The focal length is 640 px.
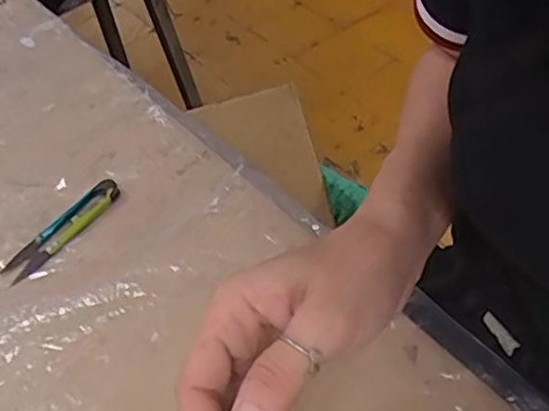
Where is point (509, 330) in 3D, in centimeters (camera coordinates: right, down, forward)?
(14.0, 7.4, 38.0)

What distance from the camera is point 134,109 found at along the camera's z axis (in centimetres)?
53.3

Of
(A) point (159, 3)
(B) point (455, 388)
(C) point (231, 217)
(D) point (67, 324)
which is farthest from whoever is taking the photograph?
(A) point (159, 3)

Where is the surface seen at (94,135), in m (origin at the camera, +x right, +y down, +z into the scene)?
(-0.142, -0.055, 0.510)

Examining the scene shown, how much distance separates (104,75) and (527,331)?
399mm

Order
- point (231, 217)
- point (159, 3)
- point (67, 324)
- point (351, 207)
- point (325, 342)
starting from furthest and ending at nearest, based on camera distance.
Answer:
point (159, 3)
point (351, 207)
point (231, 217)
point (67, 324)
point (325, 342)

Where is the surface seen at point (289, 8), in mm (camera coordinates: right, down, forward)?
(44, -565, 1845)

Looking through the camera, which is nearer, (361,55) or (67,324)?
(67,324)

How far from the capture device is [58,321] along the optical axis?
400 mm

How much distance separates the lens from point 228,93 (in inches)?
65.49

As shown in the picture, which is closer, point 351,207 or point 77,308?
point 77,308

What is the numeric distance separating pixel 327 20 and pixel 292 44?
14.6cm

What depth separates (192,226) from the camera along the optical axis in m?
0.442

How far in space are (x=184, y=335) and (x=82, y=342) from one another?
0.062 meters

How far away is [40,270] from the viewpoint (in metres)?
0.433

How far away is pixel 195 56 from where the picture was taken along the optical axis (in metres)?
1.702

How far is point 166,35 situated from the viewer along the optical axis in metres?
1.268

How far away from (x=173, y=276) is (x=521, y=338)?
0.709 feet

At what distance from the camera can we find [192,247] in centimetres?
42.7

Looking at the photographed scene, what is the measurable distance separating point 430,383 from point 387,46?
4.742 feet

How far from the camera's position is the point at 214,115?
2.999 feet

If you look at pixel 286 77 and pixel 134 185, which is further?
pixel 286 77

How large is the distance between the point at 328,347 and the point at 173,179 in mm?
265
